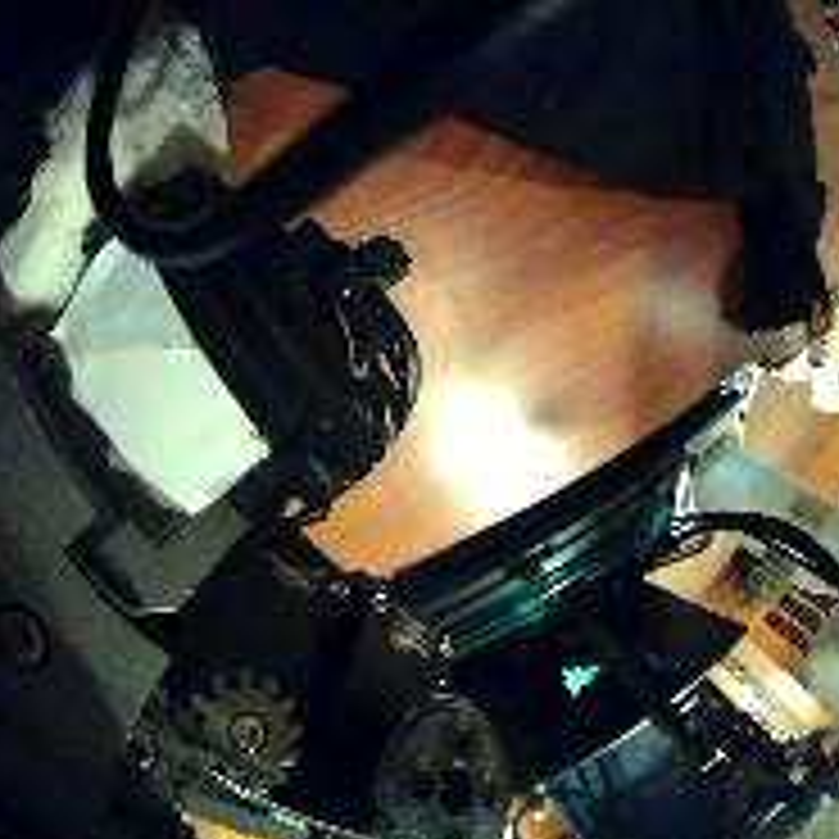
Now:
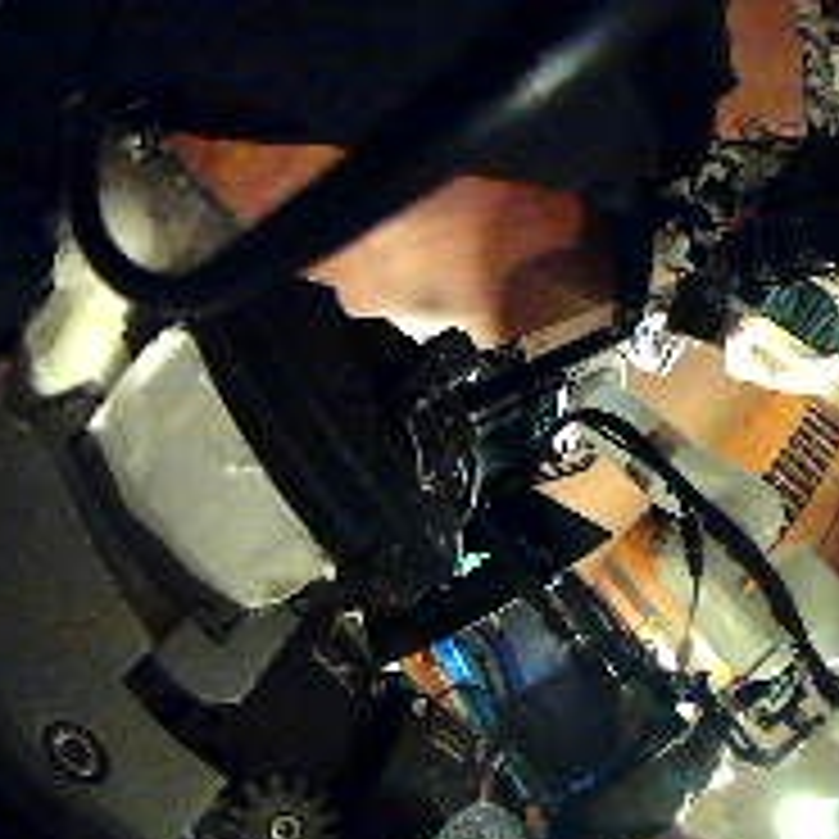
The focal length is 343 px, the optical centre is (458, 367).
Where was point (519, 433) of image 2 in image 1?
[635, 527]
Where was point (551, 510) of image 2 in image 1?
[669, 609]
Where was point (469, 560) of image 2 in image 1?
[578, 673]
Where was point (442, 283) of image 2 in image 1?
[577, 372]
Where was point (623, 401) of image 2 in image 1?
[753, 472]
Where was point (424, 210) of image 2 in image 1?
[552, 264]
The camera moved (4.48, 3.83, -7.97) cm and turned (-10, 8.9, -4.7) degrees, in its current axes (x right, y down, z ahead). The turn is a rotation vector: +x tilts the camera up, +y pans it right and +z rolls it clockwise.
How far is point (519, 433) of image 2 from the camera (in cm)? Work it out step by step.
Same point in image 1: (635, 527)
Lens distortion: too large to triangulate
Estimated depth ≈ 47.5 cm
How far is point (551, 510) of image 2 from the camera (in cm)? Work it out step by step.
Same point in image 1: (669, 609)
Lens distortion: too large to triangulate
Estimated depth ≈ 51.8 cm
